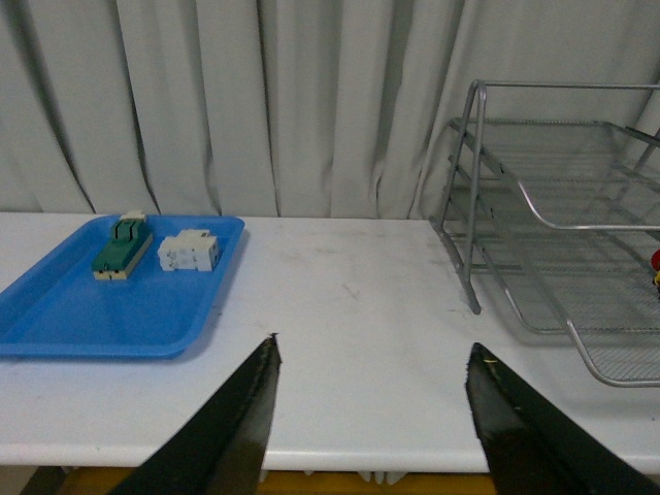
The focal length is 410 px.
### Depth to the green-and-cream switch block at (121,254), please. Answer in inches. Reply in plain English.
The green-and-cream switch block at (121,254) appears at a camera distance of 23.1 inches.

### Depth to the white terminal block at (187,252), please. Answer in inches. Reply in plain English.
The white terminal block at (187,252) appears at a camera distance of 23.1 inches.

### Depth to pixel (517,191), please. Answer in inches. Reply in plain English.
Pixel (517,191) appears at a camera distance of 16.5 inches.

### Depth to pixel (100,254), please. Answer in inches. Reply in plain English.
Pixel (100,254) appears at a camera distance of 23.1 inches.

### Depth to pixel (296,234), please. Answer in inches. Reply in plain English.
Pixel (296,234) appears at a camera distance of 28.0 inches.

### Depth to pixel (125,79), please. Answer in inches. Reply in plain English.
Pixel (125,79) appears at a camera distance of 24.4 inches.

